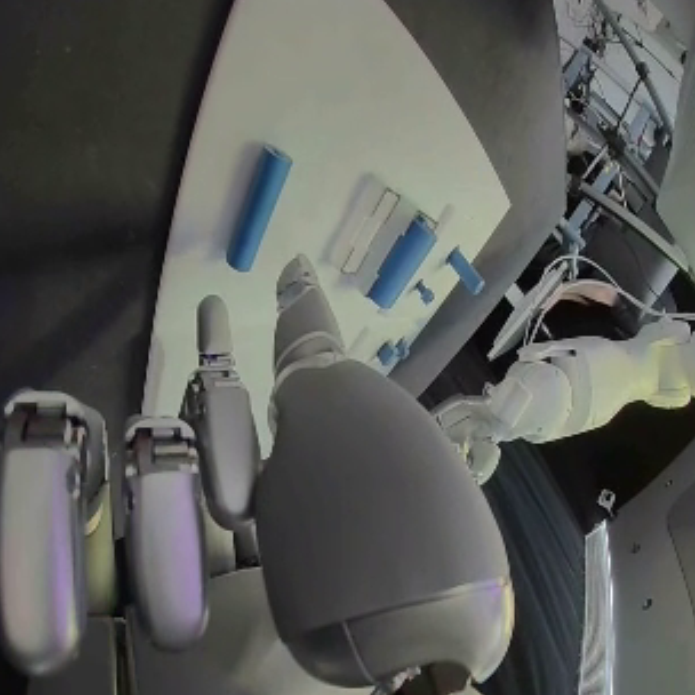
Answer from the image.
camera to the board @ x=314, y=92 distance pls 12.6 centimetres
camera to the spot at pixel x=376, y=357 distance pls 39.3 centimetres
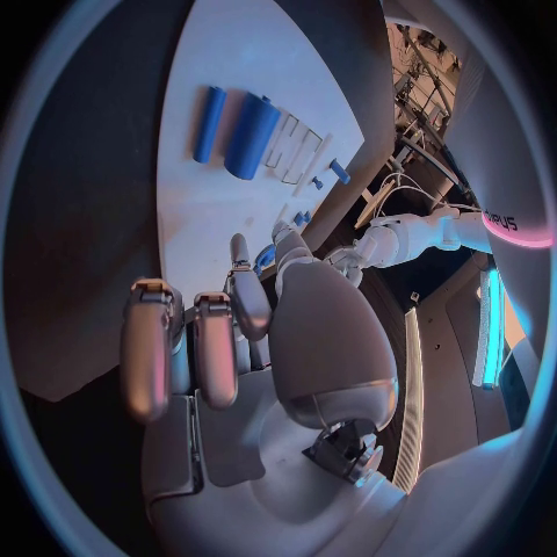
camera to the spot at pixel x=322, y=127 distance pls 18.1 centimetres
camera to the thick cylinder @ x=251, y=136 distance pls 10.9 centimetres
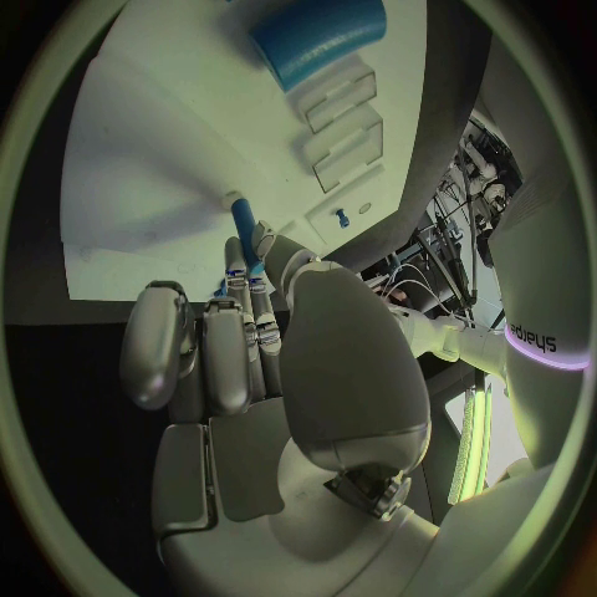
camera to the spot at pixel x=411, y=207 distance pls 31.5 centimetres
camera to the spot at pixel x=177, y=274 distance pls 18.8 centimetres
